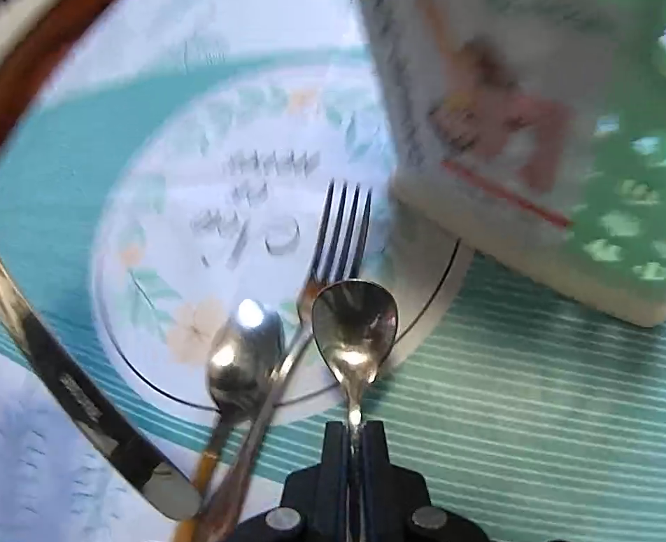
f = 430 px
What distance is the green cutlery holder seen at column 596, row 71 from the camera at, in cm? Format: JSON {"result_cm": 6.2}
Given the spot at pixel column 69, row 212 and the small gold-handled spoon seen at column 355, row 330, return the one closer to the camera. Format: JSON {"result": "small gold-handled spoon seen at column 355, row 330"}
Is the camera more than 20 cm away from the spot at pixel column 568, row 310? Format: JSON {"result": false}
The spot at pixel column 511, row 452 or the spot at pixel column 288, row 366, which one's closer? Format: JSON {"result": "spot at pixel column 511, row 452"}
